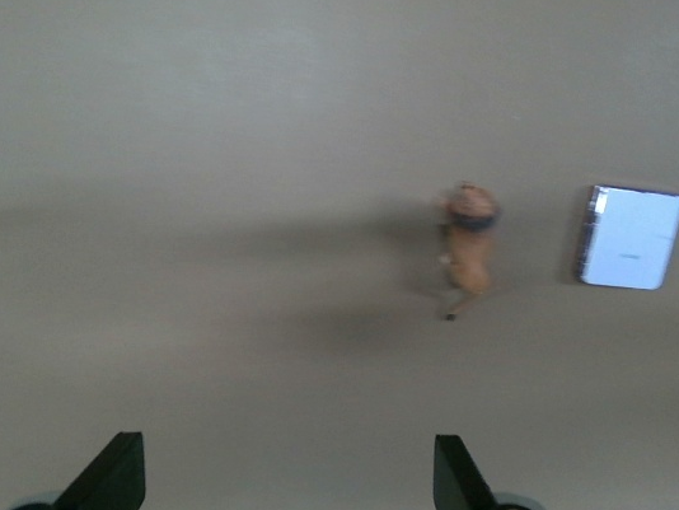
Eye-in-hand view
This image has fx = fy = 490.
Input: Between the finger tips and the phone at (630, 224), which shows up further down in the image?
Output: the finger tips
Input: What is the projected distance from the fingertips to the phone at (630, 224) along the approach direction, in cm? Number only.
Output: 26.8
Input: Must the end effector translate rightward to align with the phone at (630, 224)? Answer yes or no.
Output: yes
